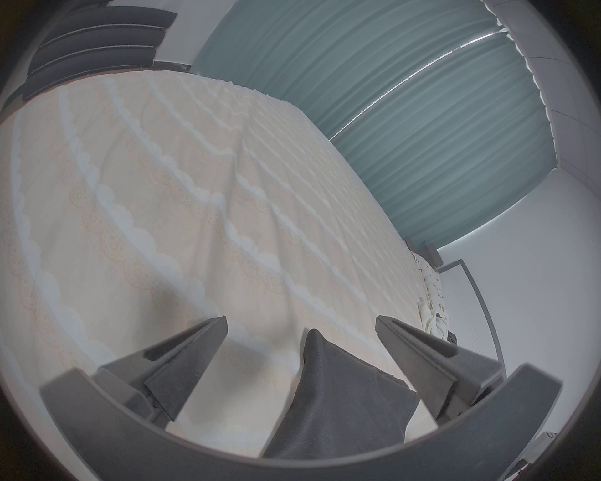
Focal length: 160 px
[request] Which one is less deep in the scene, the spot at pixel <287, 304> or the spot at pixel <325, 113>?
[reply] The spot at pixel <287, 304> is nearer the lens.
